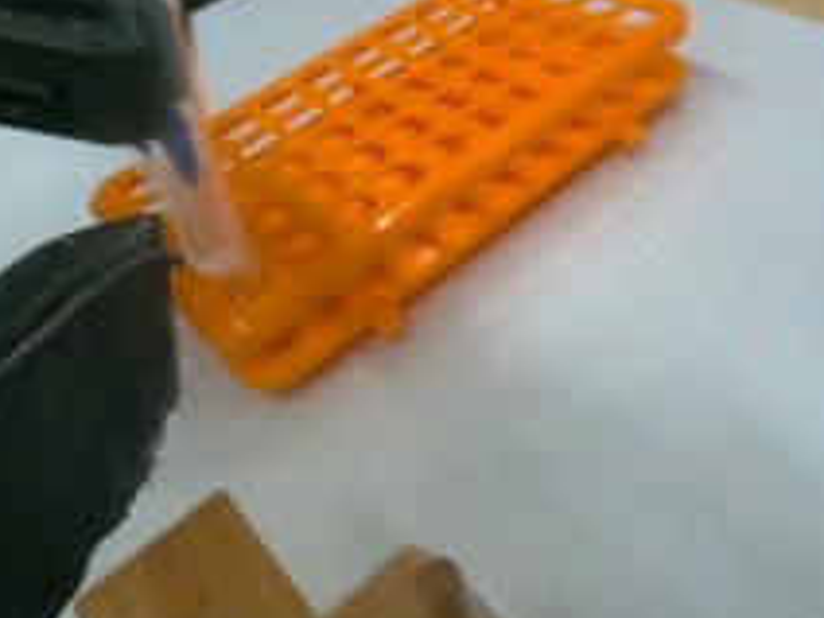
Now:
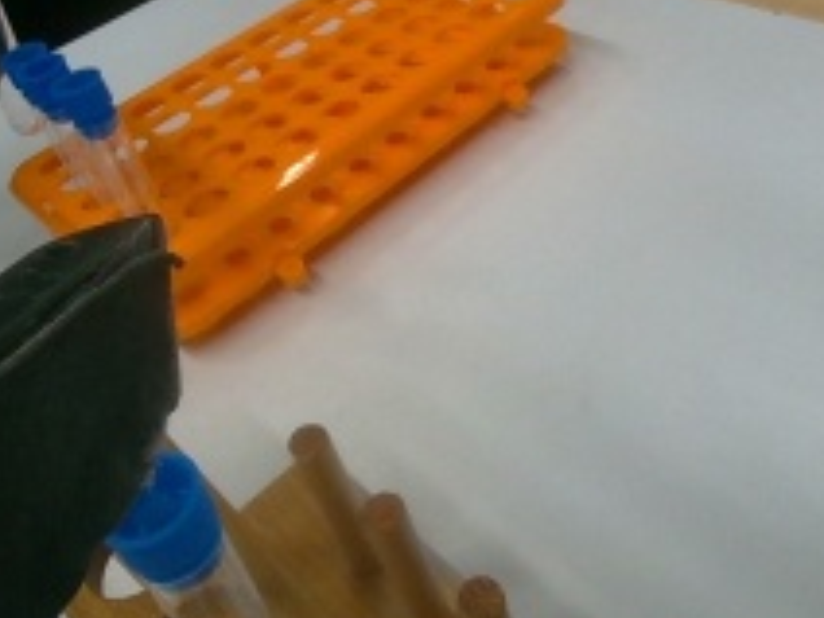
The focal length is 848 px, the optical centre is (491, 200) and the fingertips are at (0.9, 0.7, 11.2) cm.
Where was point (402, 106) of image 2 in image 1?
[513, 143]
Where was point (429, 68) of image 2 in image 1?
[544, 101]
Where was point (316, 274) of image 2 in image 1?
[413, 324]
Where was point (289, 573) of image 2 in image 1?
out of view
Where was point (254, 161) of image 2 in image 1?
[353, 197]
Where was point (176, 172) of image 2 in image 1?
[267, 203]
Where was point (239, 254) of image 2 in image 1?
[333, 301]
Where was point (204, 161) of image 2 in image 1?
[296, 192]
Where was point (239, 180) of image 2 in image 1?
[335, 217]
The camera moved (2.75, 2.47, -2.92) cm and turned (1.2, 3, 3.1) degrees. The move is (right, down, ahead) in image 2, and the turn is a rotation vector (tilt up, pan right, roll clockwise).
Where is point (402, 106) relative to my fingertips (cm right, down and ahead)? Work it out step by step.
In image 1: (513, 143)
Lens distortion: small
With the camera's turn undone = (513, 143) rotated by (-1.2, -3, -3.1) degrees = (466, 161)
Parallax in x = 466 - 402 = 64 px
Pixels from centre = 466 - 491 = -25 px
Depth = (focal length · move right - pixels from centre · move ahead) / parallax = (848 · 2.75 - (-25) · (-2.92)) / 64 = (2332 - 73) / 64 = 2259 / 64 = 35.3 cm
Right of the camera = (x - centre x) · depth / focal length = (402 - 491) · 35.3 / 848 = -3.7 cm
Down from the camera = (y - centre y) · depth / focal length = (106 - 200) · 35.3 / 848 = -3.9 cm
Offset = (right, down, depth) - fingertips = (-3.7, -3.9, 35.3) - (0.9, 0.7, 11.2) = (-4.6, -4.6, 24.1) cm
Between the fingers? no
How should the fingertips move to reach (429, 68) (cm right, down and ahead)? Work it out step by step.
In image 1: (544, 101)
Lens distortion: small
With the camera's turn undone = (544, 101) rotated by (-1.2, -3, -3.1) degrees = (495, 118)
Parallax in x = 495 - 429 = 66 px
Pixels from centre = 495 - 491 = 4 px
Depth = (focal length · move right - pixels from centre · move ahead) / parallax = (848 · 2.75 - 4 · (-2.92)) / 66 = (2332 - (-11.68)) / 66 = 2343.68 / 66 = 35.5 cm
Right of the camera = (x - centre x) · depth / focal length = (429 - 491) · 35.5 / 848 = -2.6 cm
Down from the camera = (y - centre y) · depth / focal length = (68 - 200) · 35.5 / 848 = -5.5 cm
Offset = (right, down, depth) - fingertips = (-2.6, -5.5, 35.5) - (0.9, 0.7, 11.2) = (-3.5, -6.2, 24.3) cm
Between the fingers? no
